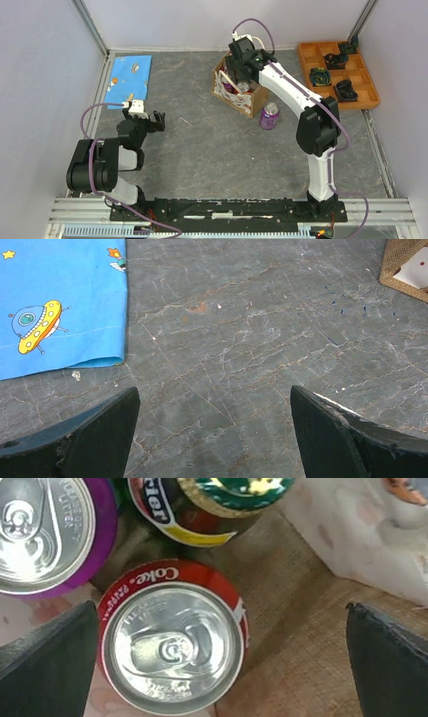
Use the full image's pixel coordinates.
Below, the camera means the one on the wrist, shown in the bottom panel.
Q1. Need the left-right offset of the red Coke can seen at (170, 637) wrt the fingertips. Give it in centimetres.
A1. Approximately 2 centimetres left.

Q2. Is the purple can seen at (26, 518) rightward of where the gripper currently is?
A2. nope

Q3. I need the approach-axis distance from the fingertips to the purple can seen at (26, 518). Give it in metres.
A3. 0.03 metres from the fingertips.

